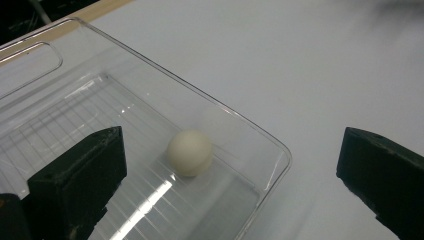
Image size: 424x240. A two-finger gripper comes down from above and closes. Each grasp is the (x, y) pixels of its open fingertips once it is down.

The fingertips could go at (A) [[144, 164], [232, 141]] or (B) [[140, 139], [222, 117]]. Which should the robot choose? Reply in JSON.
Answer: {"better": "A", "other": "misses"}

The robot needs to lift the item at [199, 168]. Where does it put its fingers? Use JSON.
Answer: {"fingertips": [[158, 168], [223, 153]]}

